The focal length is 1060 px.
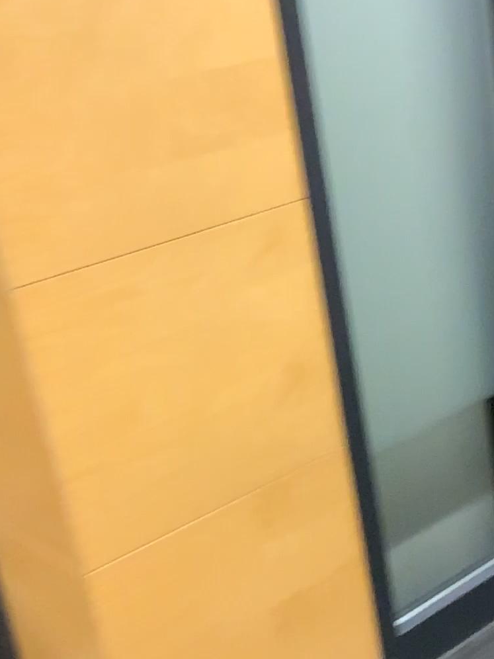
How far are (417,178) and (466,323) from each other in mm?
370

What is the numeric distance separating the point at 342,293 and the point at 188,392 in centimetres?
47

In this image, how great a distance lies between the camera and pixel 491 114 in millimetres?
2271

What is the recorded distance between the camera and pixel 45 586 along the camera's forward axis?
75.3 inches

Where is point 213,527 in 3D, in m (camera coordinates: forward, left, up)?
(1.93, 0.06, -0.36)

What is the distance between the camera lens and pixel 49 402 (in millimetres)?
1693

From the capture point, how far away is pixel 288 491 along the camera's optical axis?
2.02 m

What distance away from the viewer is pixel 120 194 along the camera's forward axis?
67.9 inches

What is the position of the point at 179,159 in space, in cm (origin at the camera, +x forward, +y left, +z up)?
(179, 11, 28)

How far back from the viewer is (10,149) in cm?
161

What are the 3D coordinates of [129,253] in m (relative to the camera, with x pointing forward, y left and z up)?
(1.75, 0.19, 0.12)

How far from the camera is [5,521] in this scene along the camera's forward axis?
1.99 m

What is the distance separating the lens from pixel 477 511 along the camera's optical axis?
2.66m

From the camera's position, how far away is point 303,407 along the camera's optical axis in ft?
6.62

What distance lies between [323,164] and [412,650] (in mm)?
1070
